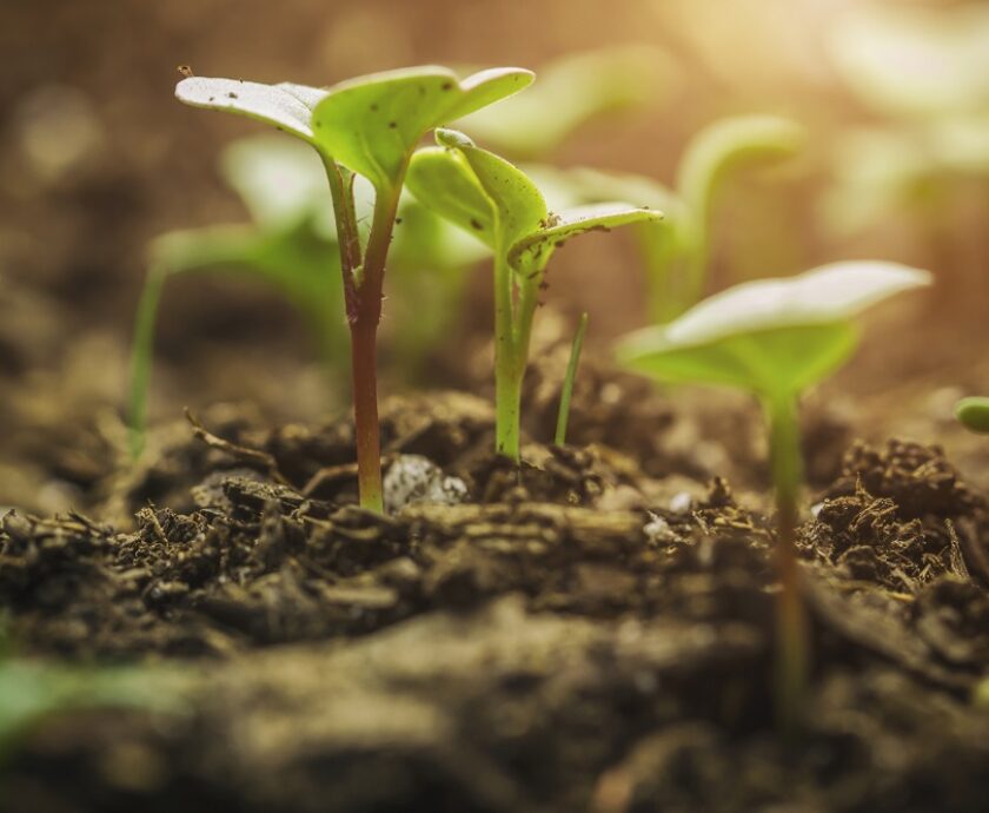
**Camera-to-thin green stem near (789, 566) range (cm)? Use a full sentence.**
By my estimate, the thin green stem near (789, 566) is 12.4 cm from the camera.

**What's the straight distance from the spot at (338, 698) over to the green sprout near (777, 375) (cm)? Use a full sentence.**
The segment joining the spot at (338, 698) and the green sprout near (777, 375) has a length of 4.6 cm.

**Is the curled leaf near (402, 113) further back in the scene than the spot at (894, 475)? Write 1 for yes and 0 for no.**
0

**whether the spot at (975, 606) is farther from the viewer than the spot at (338, 698)
Write 1 for yes and 0 for no.**
1

**is the green sprout near (777, 375) further away than 30 cm from cam
Write 1 for yes and 0 for no.**
0

**How far apart, point to point, are the spot at (894, 475) and the thin green stem near (789, 566) (cm)? Use a full sentence.**
The Euclidean distance from the spot at (894, 475) to the thin green stem near (789, 566) measures 4.9 cm.

**What is the distance between the curled leaf near (402, 113) and the spot at (57, 580), measured point to point (cm)? Use a full sentence.**
As the crow flies, the curled leaf near (402, 113) to the spot at (57, 580) is 5.5 cm.

